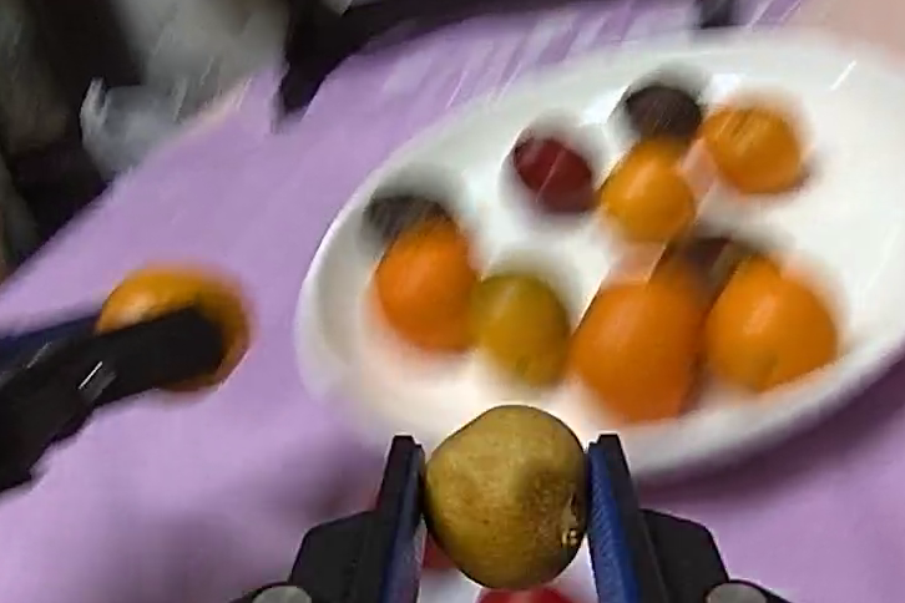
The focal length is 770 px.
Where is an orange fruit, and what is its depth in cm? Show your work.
Pixel: (773, 332)
Edges: (742, 388), (803, 280)
Apparent size = √((803 − 742)² + (388 − 280)²) = 124 px
Actual size ≈ 3.2 cm
Distance from the camera = focal length × actual size / apparent size = 770 × 3.2 / 124 = 19.9 cm
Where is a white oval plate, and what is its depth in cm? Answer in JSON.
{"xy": [891, 208], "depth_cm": 25.2}
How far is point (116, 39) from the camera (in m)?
1.485
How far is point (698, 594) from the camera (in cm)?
8.1
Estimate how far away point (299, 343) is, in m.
0.322
